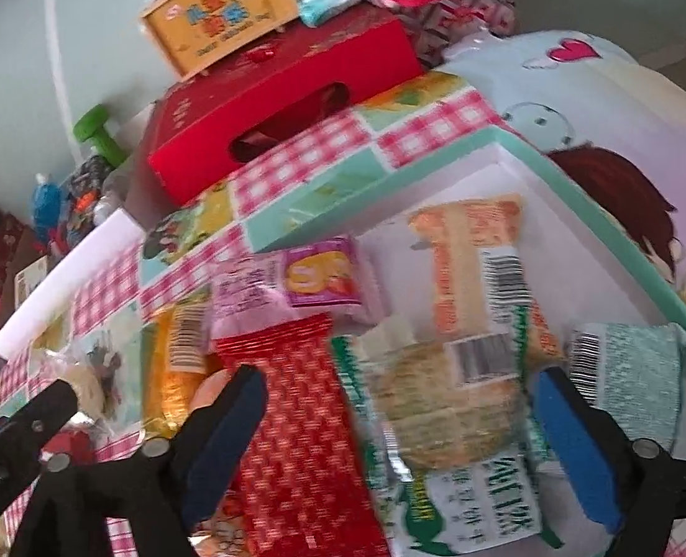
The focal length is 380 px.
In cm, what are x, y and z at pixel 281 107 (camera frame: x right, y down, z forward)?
(-7.4, -18.9, 39.6)

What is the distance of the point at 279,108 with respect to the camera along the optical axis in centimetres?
39.6

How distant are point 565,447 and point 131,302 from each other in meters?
0.356

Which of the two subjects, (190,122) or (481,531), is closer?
(481,531)

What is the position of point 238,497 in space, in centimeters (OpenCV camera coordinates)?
(-5.0, 9.8, 14.9)

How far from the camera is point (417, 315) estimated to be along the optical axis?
20.5 cm

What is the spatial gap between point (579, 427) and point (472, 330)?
8.0cm

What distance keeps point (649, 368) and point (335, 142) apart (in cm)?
27.2

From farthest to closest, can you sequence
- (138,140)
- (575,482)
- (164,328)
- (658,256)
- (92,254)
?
(138,140)
(92,254)
(164,328)
(658,256)
(575,482)

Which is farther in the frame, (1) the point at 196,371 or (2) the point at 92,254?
(2) the point at 92,254

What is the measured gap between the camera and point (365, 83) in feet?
1.294

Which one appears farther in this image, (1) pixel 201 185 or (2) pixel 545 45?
(1) pixel 201 185

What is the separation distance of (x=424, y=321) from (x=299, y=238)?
9.7 centimetres

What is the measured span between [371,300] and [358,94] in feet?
0.952

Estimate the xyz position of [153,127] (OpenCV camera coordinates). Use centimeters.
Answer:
(-28.3, -21.3, 47.9)

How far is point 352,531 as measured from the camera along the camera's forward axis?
0.134m

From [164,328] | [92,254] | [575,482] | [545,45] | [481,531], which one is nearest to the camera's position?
[575,482]

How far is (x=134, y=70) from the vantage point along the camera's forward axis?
1.668ft

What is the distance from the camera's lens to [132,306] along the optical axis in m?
0.321

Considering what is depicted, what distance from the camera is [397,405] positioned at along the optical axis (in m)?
0.135

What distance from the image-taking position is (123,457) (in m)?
0.247

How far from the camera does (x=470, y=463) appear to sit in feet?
0.409

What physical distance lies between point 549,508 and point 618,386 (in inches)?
2.48
